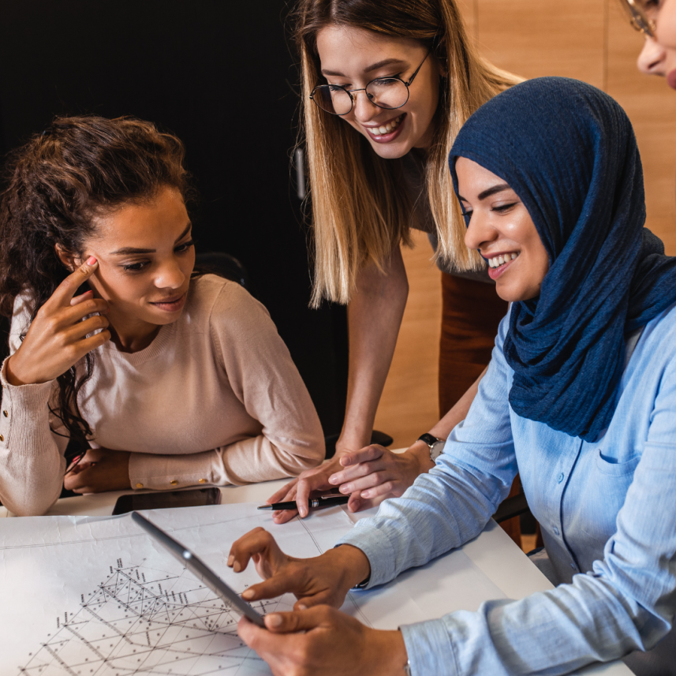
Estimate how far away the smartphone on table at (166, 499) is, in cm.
110.5
